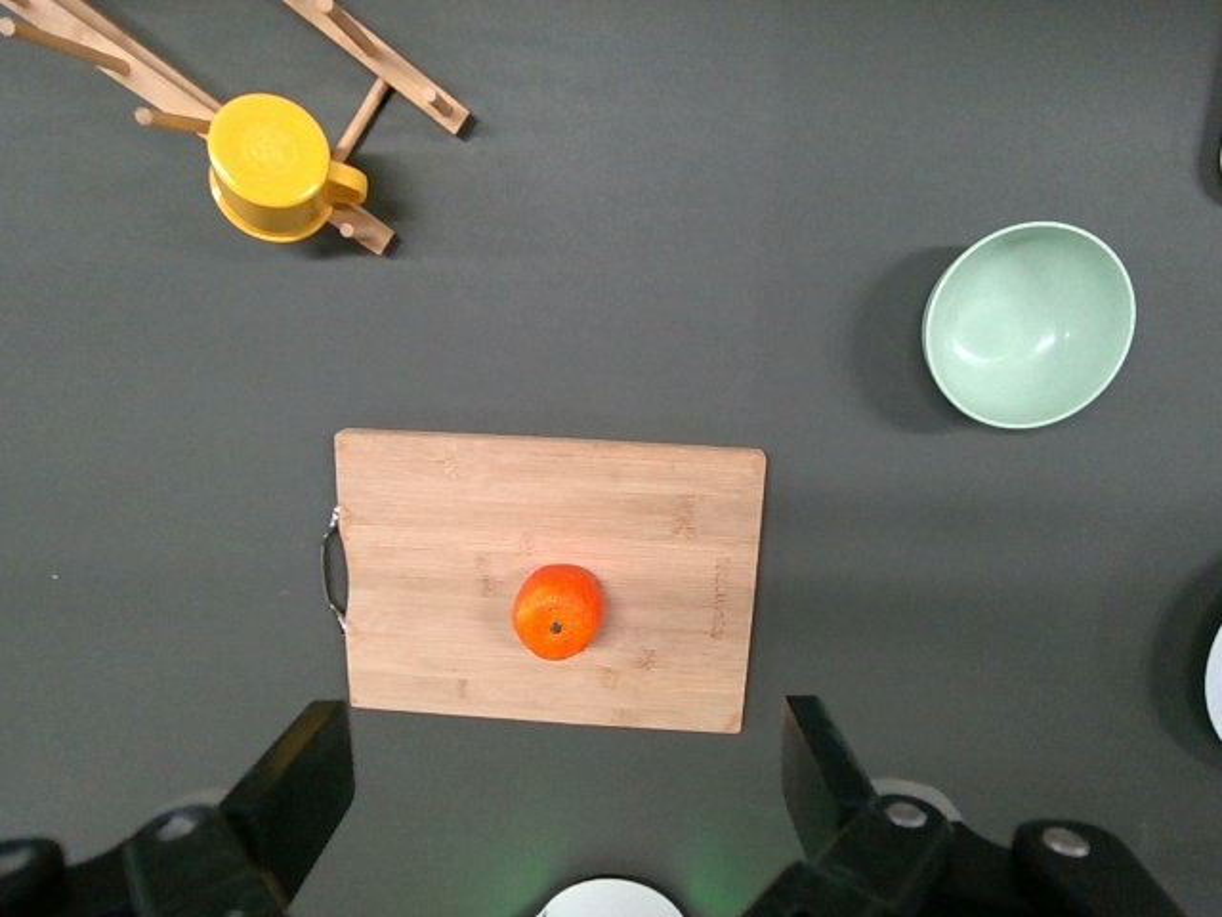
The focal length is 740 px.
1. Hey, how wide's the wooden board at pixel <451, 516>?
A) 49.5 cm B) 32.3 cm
B) 32.3 cm
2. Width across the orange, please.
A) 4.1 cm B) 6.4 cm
B) 6.4 cm
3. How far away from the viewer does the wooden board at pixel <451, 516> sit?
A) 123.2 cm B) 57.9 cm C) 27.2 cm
B) 57.9 cm
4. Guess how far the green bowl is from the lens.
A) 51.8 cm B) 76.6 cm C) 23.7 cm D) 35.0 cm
A) 51.8 cm
